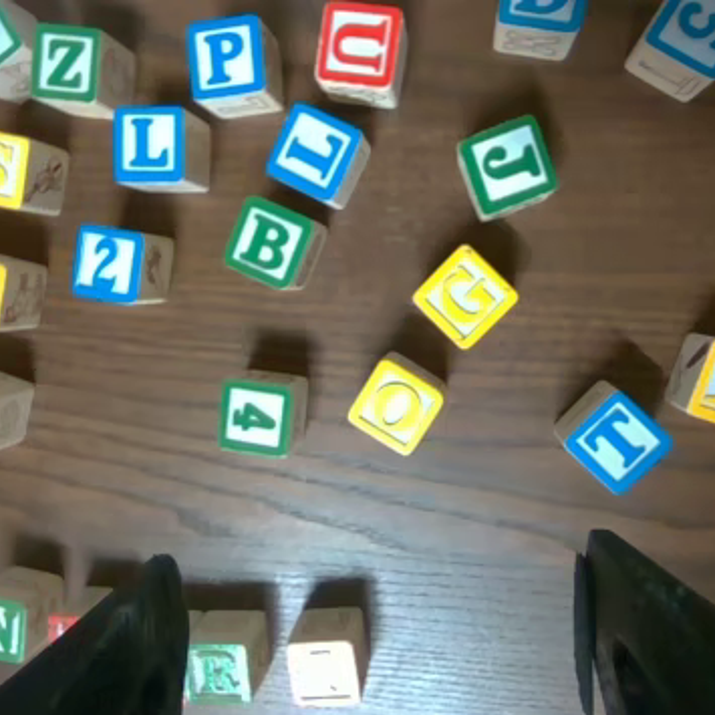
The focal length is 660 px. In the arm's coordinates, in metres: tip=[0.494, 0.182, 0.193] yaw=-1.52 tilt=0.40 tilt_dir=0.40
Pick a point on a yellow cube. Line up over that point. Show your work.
Yellow cube: at (395, 411)
Spot straight below the gripper: (426, 424)
Offset right in the image ≈ -0.012 m
Offset up in the image ≈ 0.005 m
Image right, in the arm's axes = (cos(yaw), sin(yaw)) = (cos(-1.52), sin(-1.52)) = (0.051, -0.999)
Image up, in the arm's axes = (-sin(yaw), cos(yaw)) = (0.999, 0.051)
Move = offset right * image right + offset up * image up = -0.012 * (0.051, -0.999) + 0.005 * (0.999, 0.051) = (0.004, 0.012) m
New position = tip + move = (0.494, 0.182) + (0.004, 0.012) = (0.498, 0.194) m
Length of the move = sqrt(0.004^2 + 0.012^2) = 0.013 m
Lined up to begin with (within 0.02 m)? 0.013 < 0.02, so yes
